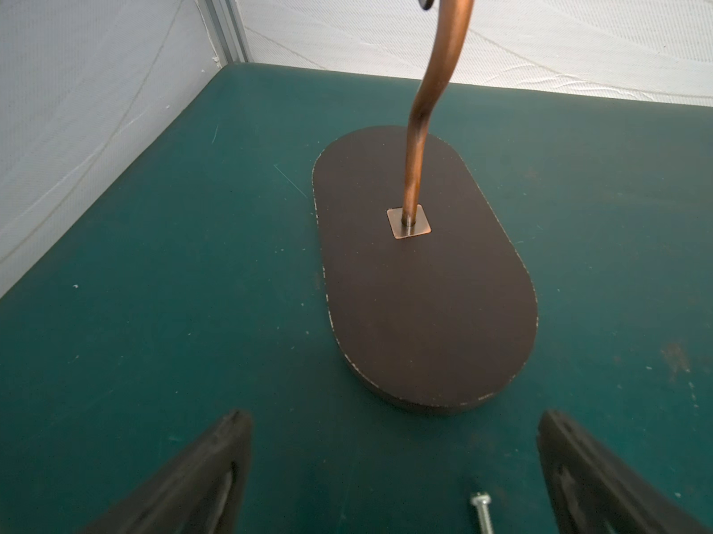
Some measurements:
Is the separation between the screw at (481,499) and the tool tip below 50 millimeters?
No.
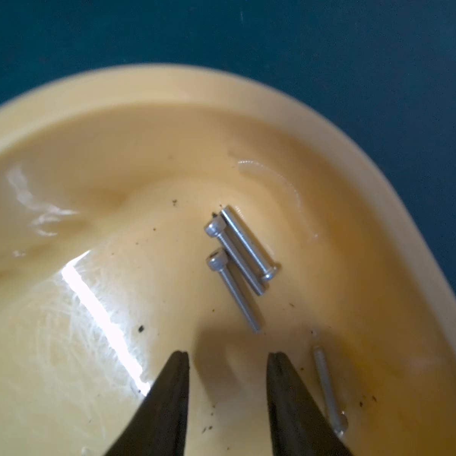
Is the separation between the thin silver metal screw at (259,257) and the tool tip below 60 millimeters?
Yes.
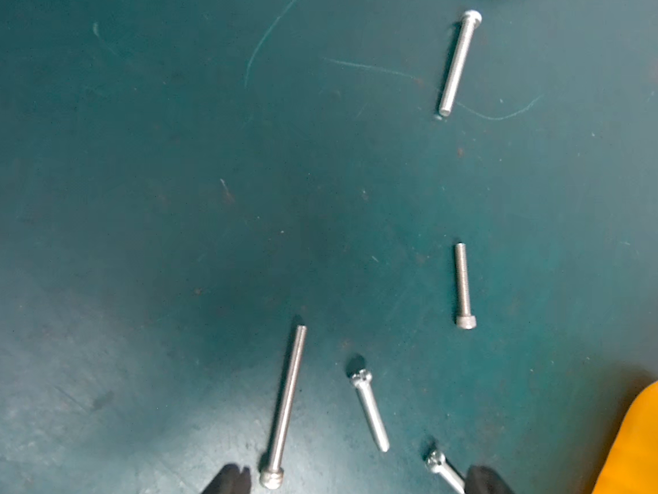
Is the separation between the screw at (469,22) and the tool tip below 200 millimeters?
Yes.
